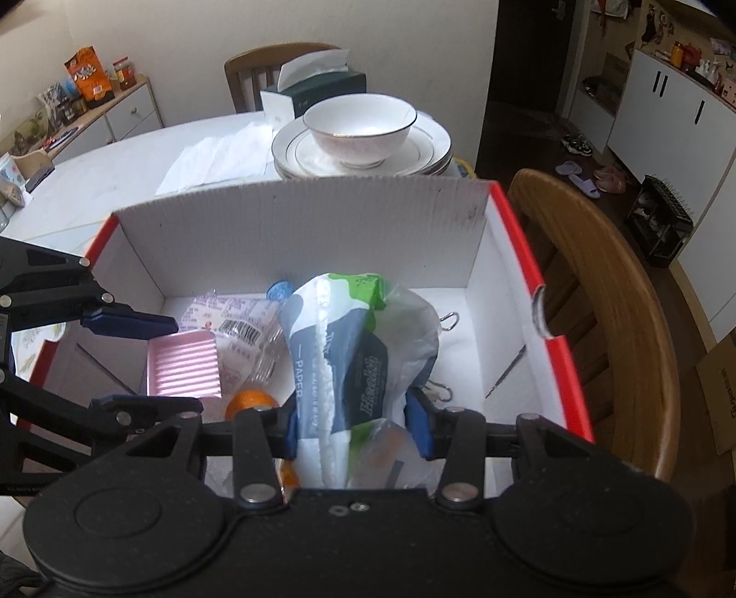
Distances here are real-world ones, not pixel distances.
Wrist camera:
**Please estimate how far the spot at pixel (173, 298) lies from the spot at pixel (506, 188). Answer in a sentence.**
Going straight from the spot at pixel (173, 298) to the spot at pixel (506, 188) covers 175.9 centimeters.

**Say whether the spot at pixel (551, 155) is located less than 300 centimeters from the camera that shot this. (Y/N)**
Y

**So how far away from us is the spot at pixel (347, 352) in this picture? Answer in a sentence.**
The spot at pixel (347, 352) is at a depth of 11.1 centimeters.

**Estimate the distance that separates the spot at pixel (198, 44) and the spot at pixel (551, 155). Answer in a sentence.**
The distance of the spot at pixel (198, 44) from the spot at pixel (551, 155) is about 212.1 centimeters.

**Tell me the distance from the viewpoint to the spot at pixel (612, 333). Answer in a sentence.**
In this image, the depth of the spot at pixel (612, 333) is roughly 28.0 centimeters.

